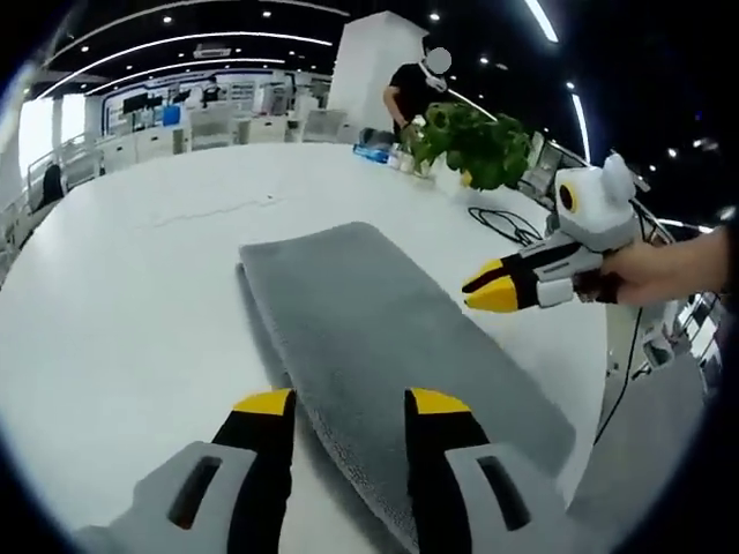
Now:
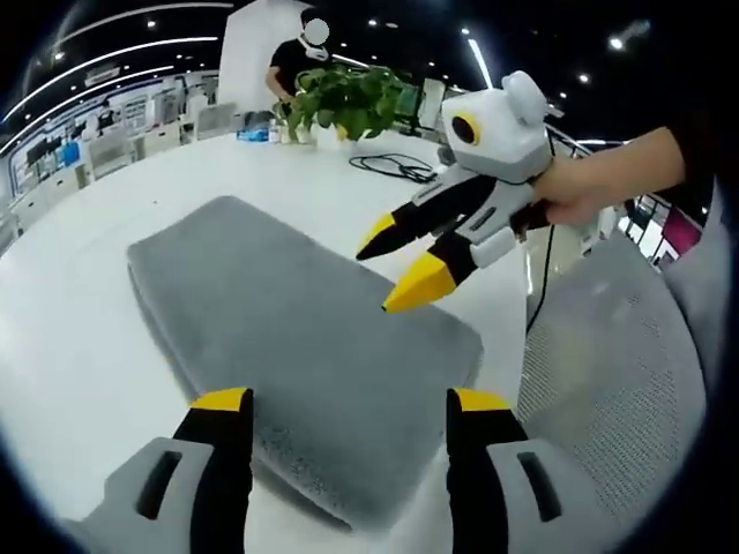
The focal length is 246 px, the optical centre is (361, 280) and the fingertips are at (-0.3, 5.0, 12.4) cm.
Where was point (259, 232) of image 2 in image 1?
[395, 274]
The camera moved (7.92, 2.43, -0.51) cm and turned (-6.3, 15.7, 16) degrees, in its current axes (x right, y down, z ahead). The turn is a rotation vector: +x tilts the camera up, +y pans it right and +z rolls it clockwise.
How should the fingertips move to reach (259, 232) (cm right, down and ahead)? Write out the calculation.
In image 1: (395, 274)
Lens distortion: too large to triangulate
Depth ≈ 27.6 cm
Right of the camera ≈ -12.4 cm
Down from the camera ≈ -5.8 cm
Offset = (right, down, depth) - fingertips = (-12.4, -5.8, 27.6) - (-0.3, 5.0, 12.4) = (-12.1, -10.8, 15.2) cm
Between the fingers? no
